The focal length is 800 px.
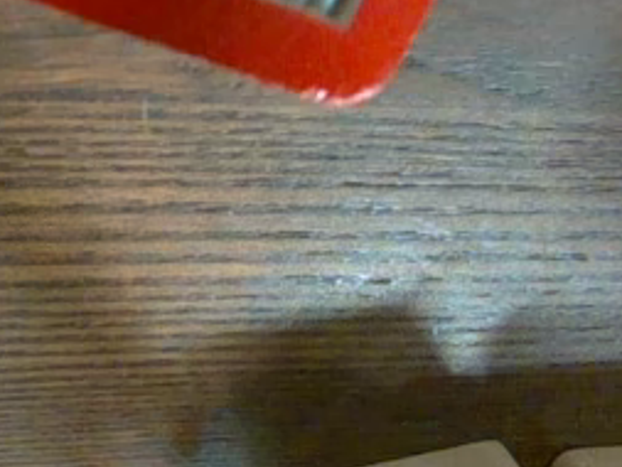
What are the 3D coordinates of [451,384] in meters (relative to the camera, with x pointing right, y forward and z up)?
(0.017, 0.102, -0.019)

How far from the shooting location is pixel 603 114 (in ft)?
0.287

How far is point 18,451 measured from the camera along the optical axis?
8.8cm

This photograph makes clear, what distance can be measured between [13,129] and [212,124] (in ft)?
0.060

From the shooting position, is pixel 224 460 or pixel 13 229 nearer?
pixel 13 229

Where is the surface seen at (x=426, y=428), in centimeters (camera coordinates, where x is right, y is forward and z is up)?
(1.5, 10.5, -2.5)

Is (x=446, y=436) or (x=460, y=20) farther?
(x=446, y=436)

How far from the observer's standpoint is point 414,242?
0.089 m

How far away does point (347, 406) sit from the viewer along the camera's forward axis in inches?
3.90

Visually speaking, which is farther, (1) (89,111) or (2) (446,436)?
(2) (446,436)

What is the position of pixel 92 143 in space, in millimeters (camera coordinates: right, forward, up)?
(-20, 72, 8)

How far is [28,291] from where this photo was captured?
7.8 centimetres

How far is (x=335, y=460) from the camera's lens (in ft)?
0.340

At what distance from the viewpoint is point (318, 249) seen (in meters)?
0.086

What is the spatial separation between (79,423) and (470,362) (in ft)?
0.156

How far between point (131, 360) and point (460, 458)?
0.046 meters

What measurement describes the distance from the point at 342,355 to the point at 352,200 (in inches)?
0.80

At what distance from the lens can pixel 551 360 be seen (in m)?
0.105

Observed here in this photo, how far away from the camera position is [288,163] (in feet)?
0.261
